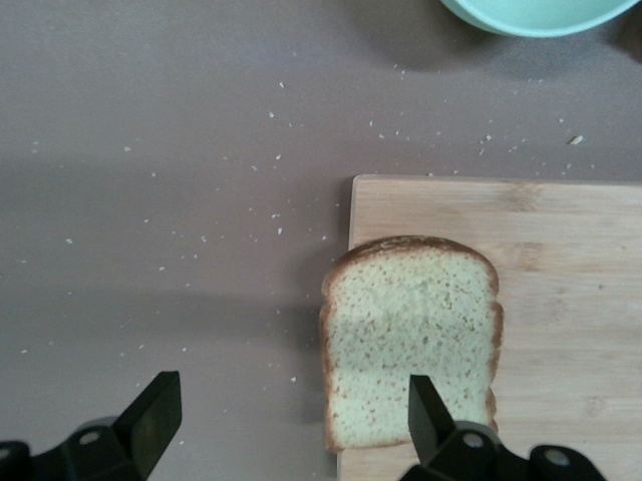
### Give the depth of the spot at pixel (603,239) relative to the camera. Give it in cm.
Approximately 23.1 cm

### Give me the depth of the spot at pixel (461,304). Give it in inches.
Approximately 8.8 in

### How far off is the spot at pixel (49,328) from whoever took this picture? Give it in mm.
Approximately 259 mm

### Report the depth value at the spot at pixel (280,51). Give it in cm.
Approximately 21.0 cm

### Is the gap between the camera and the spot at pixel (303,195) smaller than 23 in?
Yes

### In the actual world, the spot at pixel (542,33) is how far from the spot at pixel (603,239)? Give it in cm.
Approximately 13.8 cm

